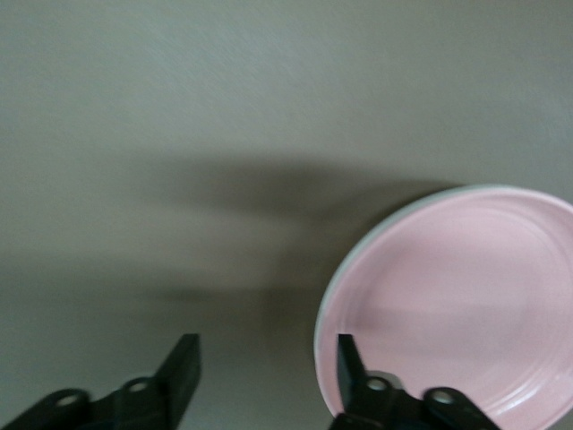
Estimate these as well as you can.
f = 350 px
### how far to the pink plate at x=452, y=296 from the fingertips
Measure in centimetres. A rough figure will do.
Approximately 14 centimetres.

